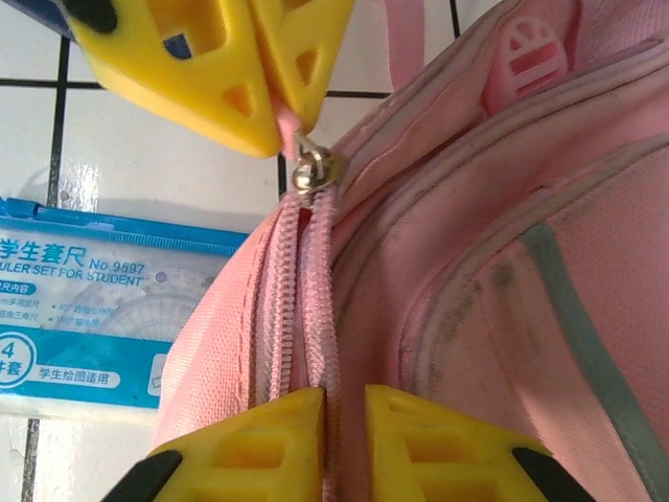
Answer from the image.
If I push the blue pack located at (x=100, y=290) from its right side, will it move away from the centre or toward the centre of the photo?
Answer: away from the centre
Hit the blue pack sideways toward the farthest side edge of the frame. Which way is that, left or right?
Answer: right
